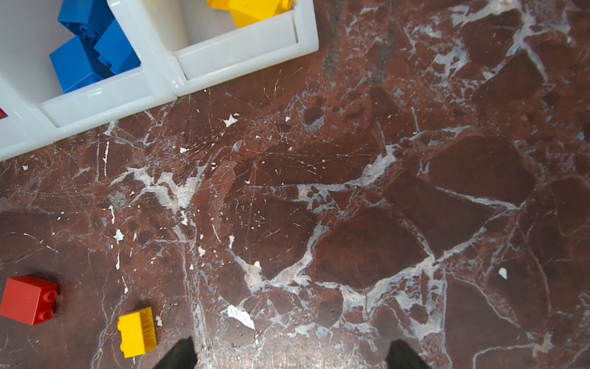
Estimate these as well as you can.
How much distance lies between point 165,108 and the brown marble-patterned floor near 369,248, point to point in metres?
0.217

Give me the range from the camera to the brown marble-patterned floor near 369,248. Give it in metres.
0.209

Estimate the camera's range to point 66,73. Give it in metres.
0.227

Depth estimate for point 447,88, please. Give it in metres.
0.220

I'm wondering how far point 455,5 is from point 447,88. Give it in metres.
0.066

